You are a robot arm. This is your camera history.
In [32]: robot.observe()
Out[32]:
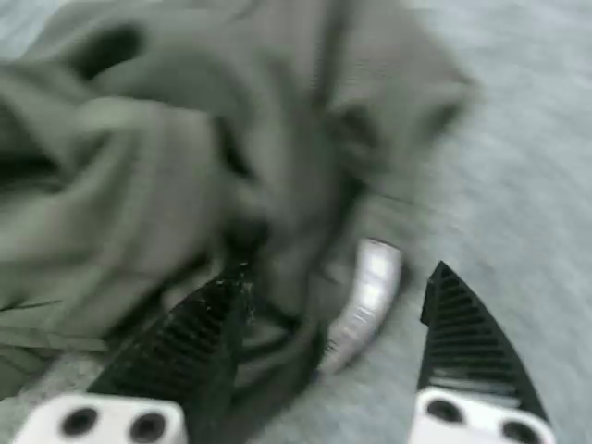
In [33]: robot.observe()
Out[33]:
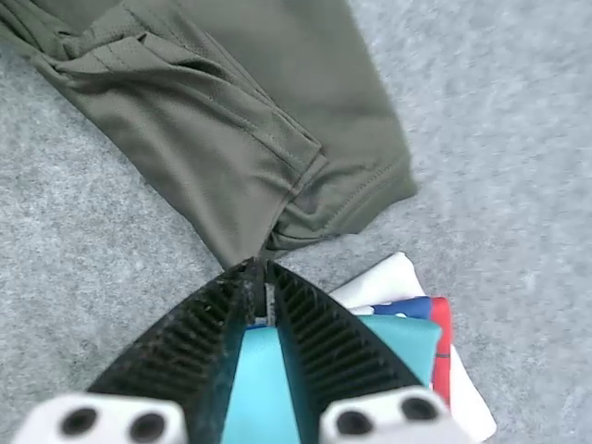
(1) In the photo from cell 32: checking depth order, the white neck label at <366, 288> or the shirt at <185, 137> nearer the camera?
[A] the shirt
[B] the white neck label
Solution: A
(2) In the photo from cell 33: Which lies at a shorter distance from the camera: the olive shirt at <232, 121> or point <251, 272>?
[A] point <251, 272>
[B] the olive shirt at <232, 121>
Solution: A
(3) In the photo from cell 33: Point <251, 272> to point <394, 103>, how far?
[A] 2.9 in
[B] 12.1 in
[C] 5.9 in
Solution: C
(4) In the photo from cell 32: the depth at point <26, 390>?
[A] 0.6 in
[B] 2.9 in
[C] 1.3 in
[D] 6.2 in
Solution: D
